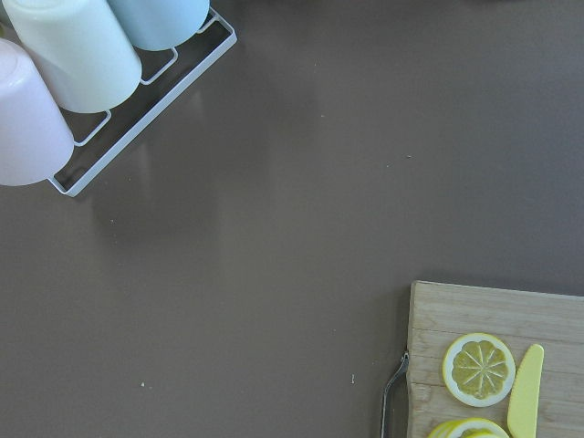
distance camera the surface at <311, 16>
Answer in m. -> 0.418 meters
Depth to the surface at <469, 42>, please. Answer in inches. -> 16.0 inches
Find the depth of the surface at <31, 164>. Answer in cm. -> 29.9 centimeters
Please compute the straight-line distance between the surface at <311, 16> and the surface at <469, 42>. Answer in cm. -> 15.4 centimeters
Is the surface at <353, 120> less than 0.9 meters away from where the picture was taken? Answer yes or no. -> yes
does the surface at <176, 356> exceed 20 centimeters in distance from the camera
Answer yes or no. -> yes
